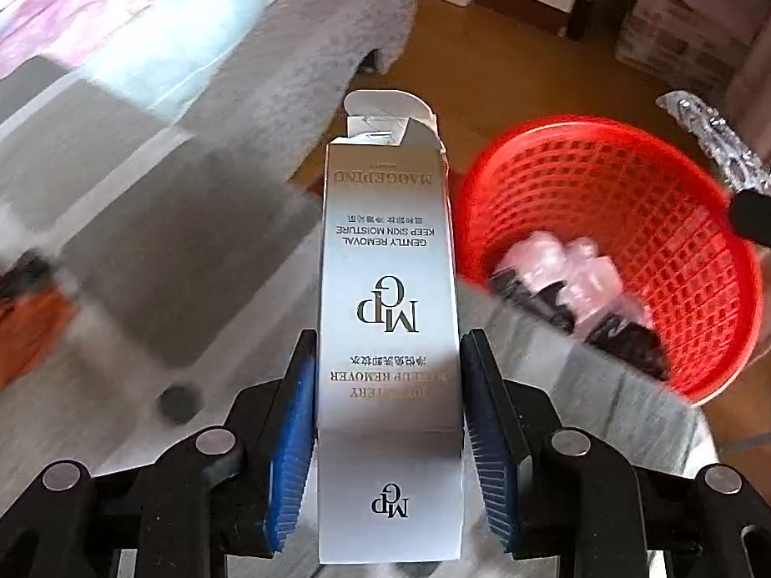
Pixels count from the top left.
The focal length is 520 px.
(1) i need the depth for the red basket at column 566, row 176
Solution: about 36.8 cm
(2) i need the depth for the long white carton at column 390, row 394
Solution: about 10.5 cm
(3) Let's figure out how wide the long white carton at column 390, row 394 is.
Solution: about 3.1 cm
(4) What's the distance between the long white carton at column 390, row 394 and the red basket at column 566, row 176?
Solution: about 30.3 cm
